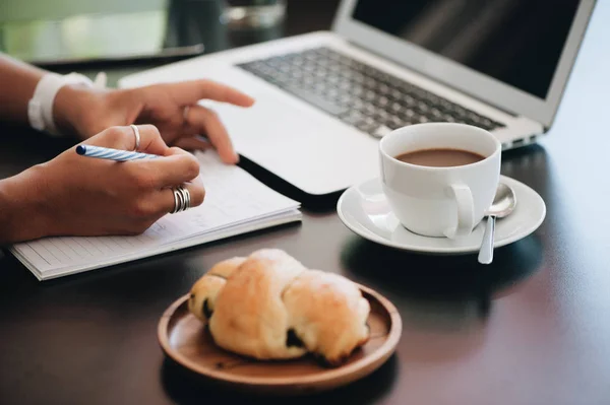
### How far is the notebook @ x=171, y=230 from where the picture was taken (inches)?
Somewhere near 37.0 in.

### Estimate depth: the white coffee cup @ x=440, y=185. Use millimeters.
Looks like 880 mm.

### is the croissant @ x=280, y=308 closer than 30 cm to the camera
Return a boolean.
false

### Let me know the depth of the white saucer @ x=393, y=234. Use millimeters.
Approximately 919 mm.

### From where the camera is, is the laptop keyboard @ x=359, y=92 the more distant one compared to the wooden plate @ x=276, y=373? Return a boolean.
true

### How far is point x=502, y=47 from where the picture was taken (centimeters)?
About 115.3 cm from the camera.

